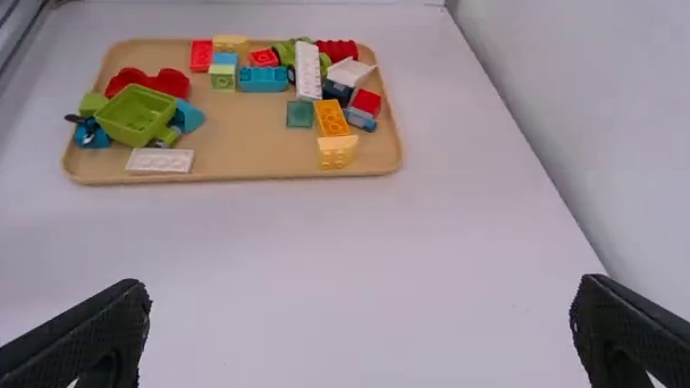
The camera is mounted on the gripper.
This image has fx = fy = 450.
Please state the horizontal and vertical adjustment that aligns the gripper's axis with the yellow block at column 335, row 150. Left by 3.2 centimeters, then down by 15.9 centimeters
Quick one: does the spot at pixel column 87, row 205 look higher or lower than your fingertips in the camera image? Higher
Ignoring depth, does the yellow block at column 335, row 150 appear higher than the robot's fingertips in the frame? Yes
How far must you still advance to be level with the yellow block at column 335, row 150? 37.9 centimeters
